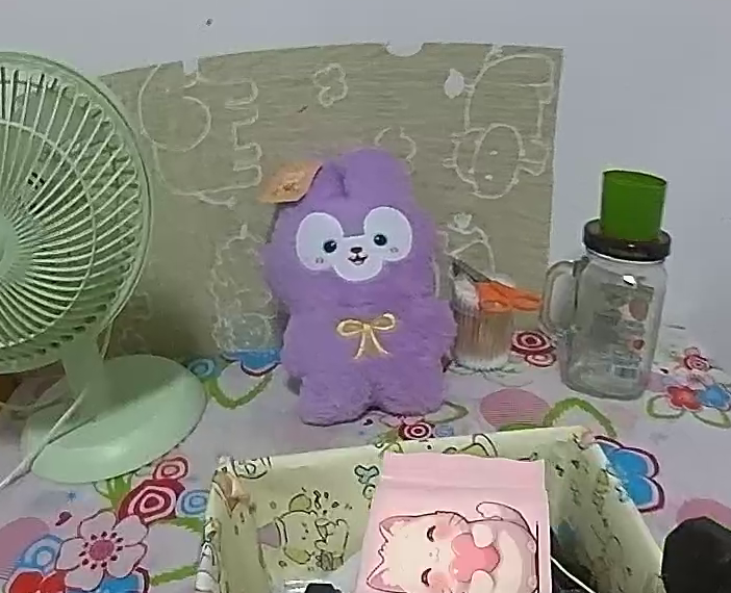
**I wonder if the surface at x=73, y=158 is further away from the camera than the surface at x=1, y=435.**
Nope.

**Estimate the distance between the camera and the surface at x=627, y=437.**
Maybe 46.5 centimeters.

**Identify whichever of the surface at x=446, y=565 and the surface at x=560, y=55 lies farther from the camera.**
That's the surface at x=560, y=55.

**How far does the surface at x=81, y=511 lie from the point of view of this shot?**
Estimated at 42.6 centimeters.

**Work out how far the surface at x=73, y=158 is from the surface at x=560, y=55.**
The distance is about 41.4 centimeters.

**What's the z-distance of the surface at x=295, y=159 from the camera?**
The camera is 56.7 centimeters from the surface at x=295, y=159.

